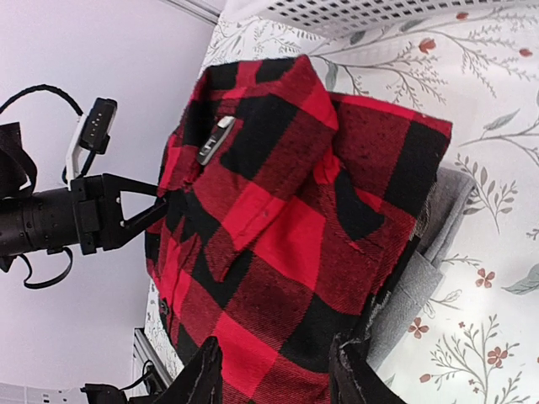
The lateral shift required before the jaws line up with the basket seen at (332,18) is 5 cm to the right.
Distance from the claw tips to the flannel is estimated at 6 cm.
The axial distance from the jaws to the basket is 19 cm.
